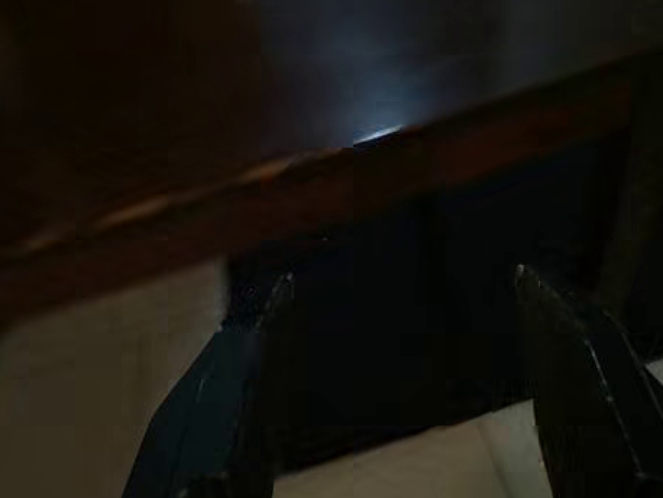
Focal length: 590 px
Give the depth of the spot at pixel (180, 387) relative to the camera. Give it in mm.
85mm

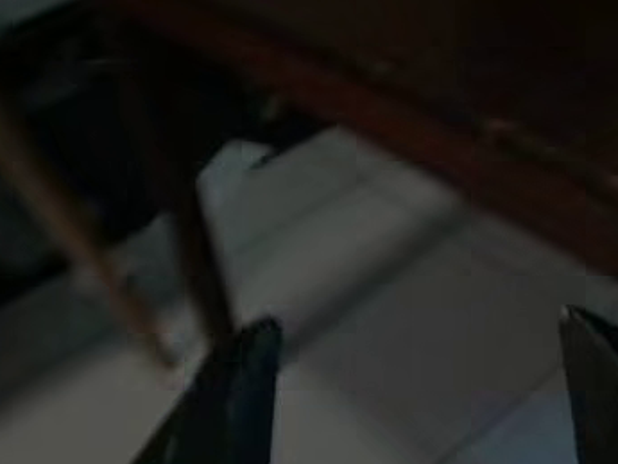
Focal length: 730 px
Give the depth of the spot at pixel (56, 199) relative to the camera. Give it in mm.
885mm

